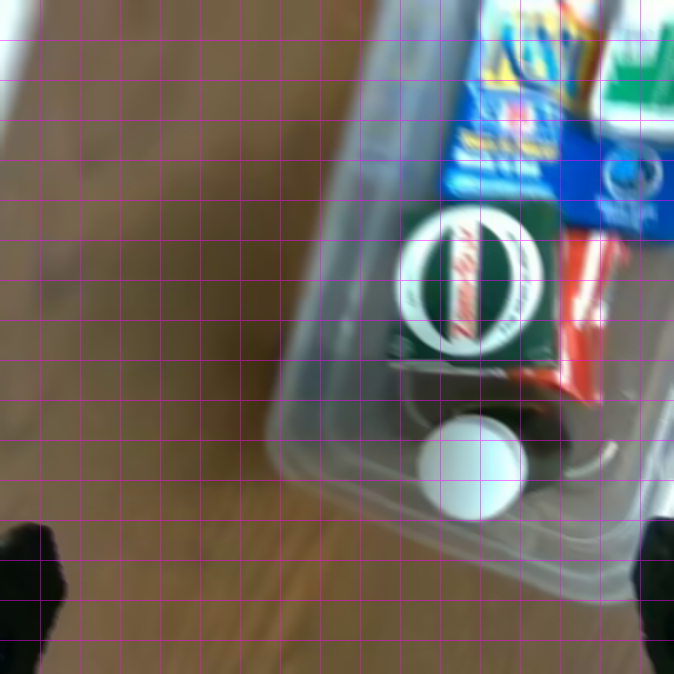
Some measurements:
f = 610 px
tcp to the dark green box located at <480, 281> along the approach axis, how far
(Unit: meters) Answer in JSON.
{"answer_m": 0.142}
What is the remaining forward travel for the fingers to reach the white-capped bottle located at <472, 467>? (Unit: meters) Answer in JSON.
{"answer_m": 0.073}
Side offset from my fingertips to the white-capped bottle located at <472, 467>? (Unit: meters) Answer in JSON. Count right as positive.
{"right_m": 0.042}
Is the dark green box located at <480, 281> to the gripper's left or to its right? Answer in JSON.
{"answer": "right"}
